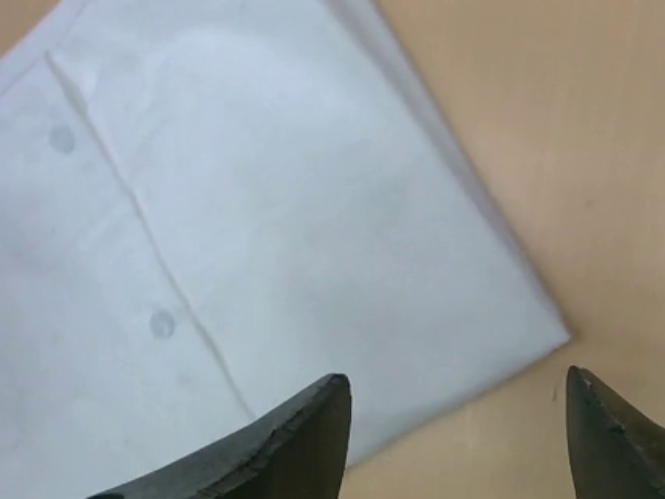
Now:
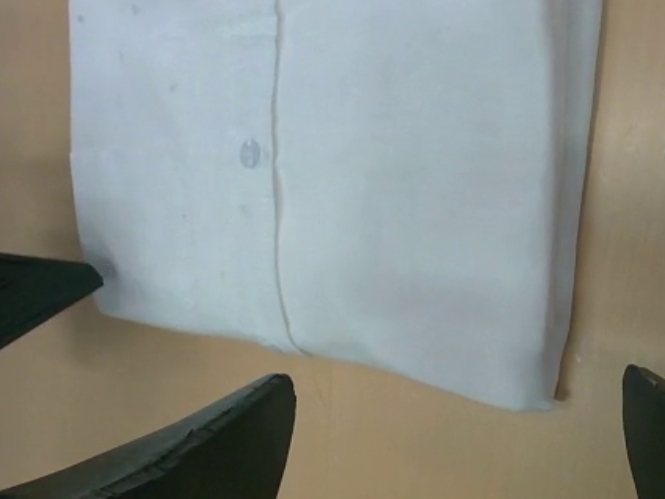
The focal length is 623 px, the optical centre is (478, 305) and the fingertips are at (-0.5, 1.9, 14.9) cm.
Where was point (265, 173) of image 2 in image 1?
[187, 329]
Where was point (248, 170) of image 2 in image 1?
[168, 339]
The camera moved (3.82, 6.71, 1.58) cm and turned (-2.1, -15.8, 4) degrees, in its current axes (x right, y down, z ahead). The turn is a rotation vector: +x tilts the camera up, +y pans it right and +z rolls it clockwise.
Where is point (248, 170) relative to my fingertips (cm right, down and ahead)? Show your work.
In image 1: (168, 339)
Lens distortion: small
Corrected for the turn = (168, 339) rotated by (2.1, 15.8, -4) degrees = (363, 328)
Parallax in y = 328 - 170 = 158 px
Pixels from centre = 328 - 305 = 23 px
Depth = (focal length × move down - pixels from centre × move ahead) / parallax = (623 × 6.71 - 23 × 1.58) / 158 = (4180.33 - 36.34) / 158 = 4143.99 / 158 = 26.2 cm
Right of the camera = (x - centre x) × depth / focal length = (248 - 478) × 26.2 / 623 = -9.7 cm
Down from the camera = (y - centre y) × depth / focal length = (170 - 305) × 26.2 / 623 = -5.7 cm
Offset = (right, down, depth) - fingertips = (-9.7, -5.7, 26.2) - (-0.5, 1.9, 14.9) = (-9.2, -7.6, 11.3) cm
If I closed now, would that point be between the fingertips? no
